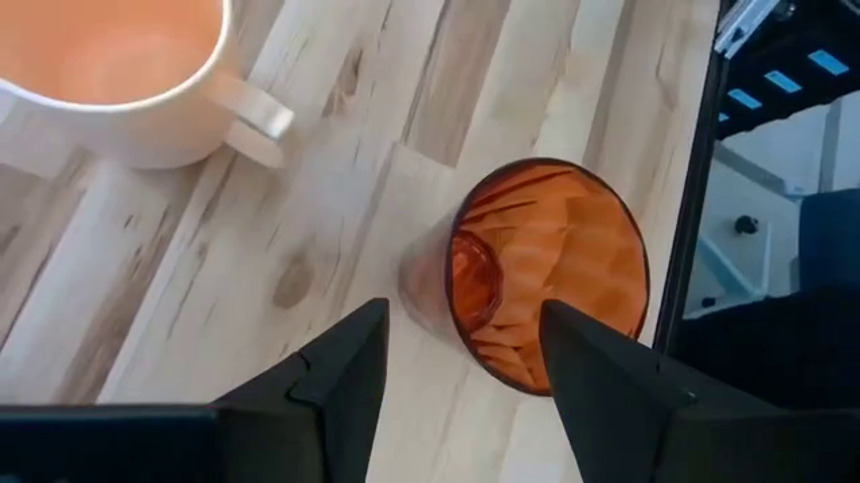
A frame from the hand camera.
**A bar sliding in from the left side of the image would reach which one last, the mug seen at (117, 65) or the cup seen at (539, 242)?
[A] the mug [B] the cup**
[B]

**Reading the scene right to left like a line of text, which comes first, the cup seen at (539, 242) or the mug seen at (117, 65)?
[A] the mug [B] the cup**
[B]

